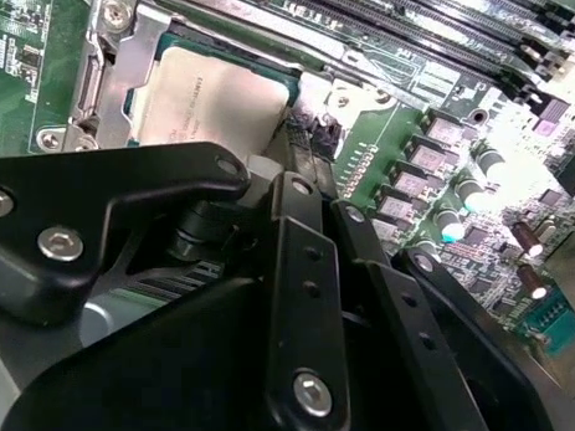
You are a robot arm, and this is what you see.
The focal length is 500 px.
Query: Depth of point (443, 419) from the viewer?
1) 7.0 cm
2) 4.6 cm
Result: 1
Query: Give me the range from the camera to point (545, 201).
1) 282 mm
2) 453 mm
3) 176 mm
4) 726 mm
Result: 3
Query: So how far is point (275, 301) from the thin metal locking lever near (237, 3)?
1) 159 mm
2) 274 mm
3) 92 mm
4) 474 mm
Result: 3
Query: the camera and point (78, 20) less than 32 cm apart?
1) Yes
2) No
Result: 1
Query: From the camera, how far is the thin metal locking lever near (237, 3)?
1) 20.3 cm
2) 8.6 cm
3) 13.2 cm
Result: 3
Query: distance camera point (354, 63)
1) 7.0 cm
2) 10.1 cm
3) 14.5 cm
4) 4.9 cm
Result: 3
